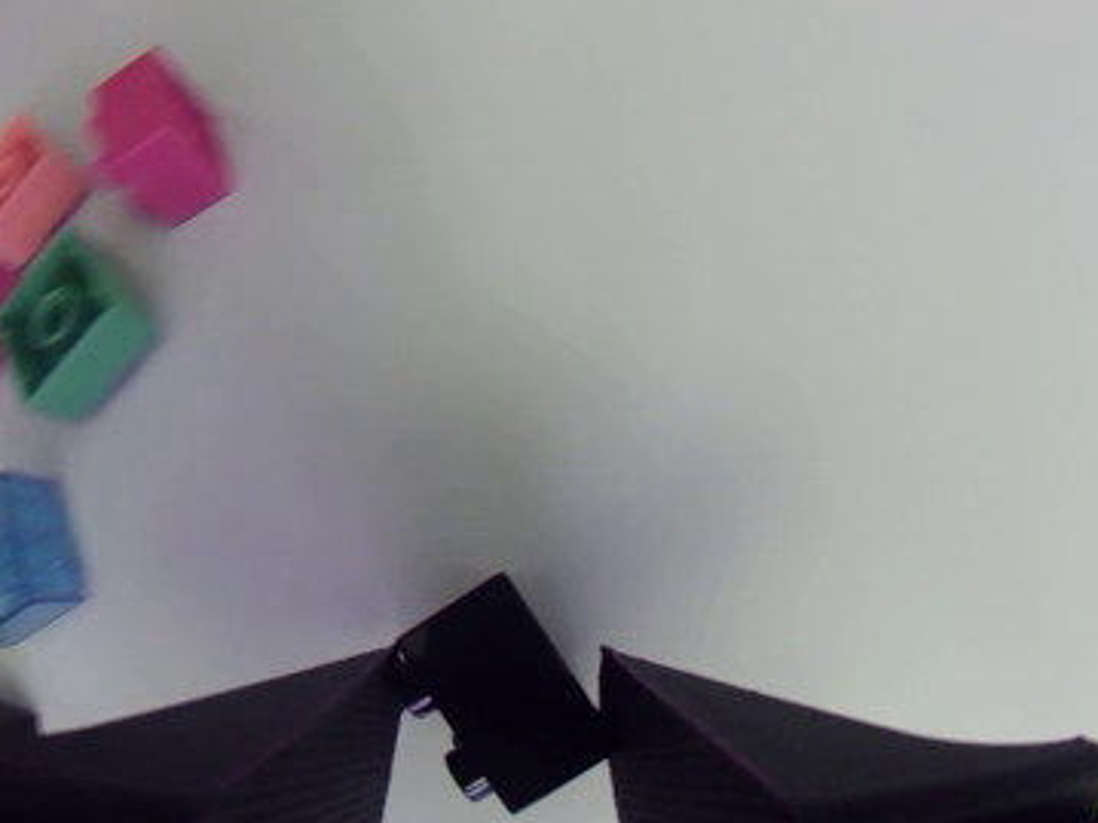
Give me the width of the small black brick, please. In inches, please. 0.8 in
The small black brick — depth? In inches, please. 3.9 in
How long do you think the small black brick is? In inches, please. 1.2 in
